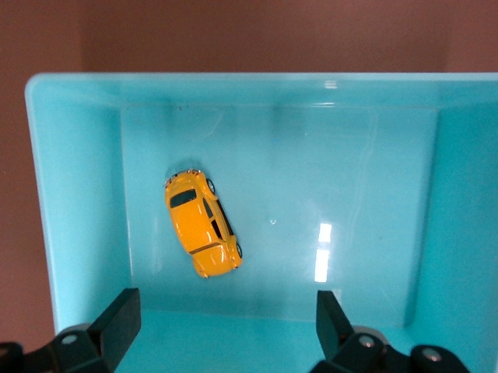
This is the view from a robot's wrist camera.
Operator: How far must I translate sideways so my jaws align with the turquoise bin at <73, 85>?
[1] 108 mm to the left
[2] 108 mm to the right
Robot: 1
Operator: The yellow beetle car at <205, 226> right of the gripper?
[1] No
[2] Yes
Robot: 1
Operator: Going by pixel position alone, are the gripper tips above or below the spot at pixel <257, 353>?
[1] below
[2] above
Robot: 2
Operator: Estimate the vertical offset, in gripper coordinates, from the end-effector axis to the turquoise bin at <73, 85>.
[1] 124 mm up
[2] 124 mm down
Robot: 1
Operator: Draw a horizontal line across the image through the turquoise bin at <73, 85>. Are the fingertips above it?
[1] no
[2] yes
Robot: 1
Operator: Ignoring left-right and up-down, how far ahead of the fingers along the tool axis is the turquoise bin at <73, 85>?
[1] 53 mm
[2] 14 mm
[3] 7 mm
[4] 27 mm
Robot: 1
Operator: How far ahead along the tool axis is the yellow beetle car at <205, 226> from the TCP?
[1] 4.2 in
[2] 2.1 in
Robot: 1
